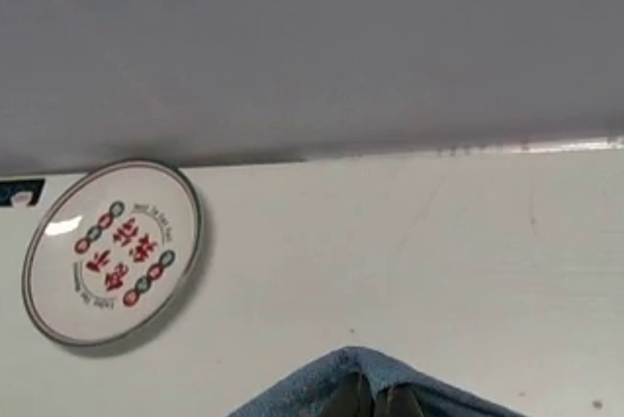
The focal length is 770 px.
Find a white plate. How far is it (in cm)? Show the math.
Pixel: (116, 249)
Edge pixels: (41, 331), (183, 174)
Apparent size = sqrt((183 - 41)**2 + (331 - 174)**2) = 212 px
Actual size ~ 20.4 cm
Depth = focal length * actual size / apparent size = 770 * 20.4 / 212 = 74.1 cm
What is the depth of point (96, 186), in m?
0.786
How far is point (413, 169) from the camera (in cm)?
68.5
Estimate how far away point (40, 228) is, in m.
0.789
